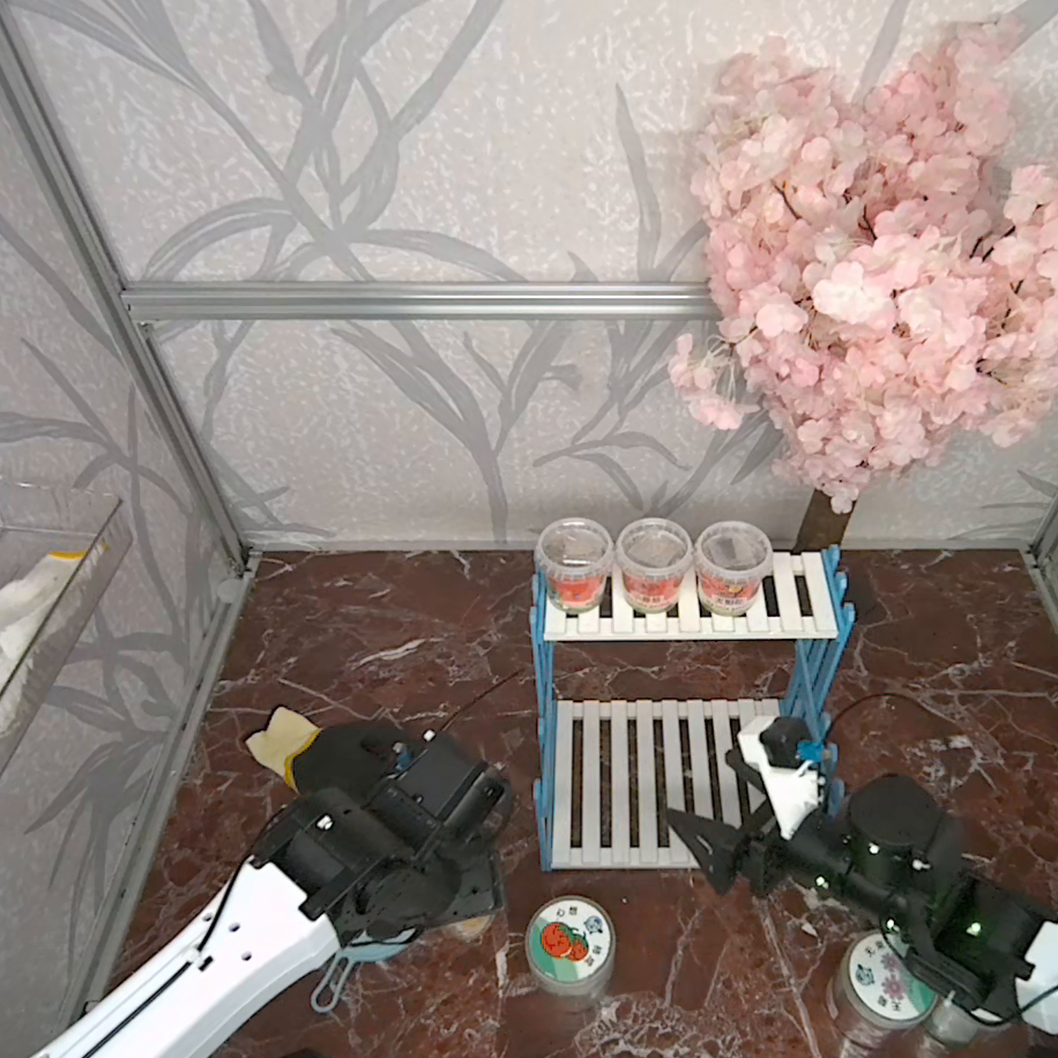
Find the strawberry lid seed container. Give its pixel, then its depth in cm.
(571, 945), 78.9 cm
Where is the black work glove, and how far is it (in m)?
(285, 736), 1.020 m
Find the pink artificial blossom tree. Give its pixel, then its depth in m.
(885, 276), 0.650 m
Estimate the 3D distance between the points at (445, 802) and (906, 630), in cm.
78.6
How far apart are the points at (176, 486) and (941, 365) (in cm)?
94.1
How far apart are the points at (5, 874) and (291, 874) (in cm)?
51.5
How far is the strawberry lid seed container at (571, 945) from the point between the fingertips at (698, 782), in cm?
19.9
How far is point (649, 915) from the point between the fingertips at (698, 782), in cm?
22.5
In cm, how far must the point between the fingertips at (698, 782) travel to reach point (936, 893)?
22.9
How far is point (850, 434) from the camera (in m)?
0.86
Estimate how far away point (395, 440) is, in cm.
113.5
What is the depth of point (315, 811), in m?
0.52
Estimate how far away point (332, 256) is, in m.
0.95
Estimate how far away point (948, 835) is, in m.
0.56
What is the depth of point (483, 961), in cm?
86.4
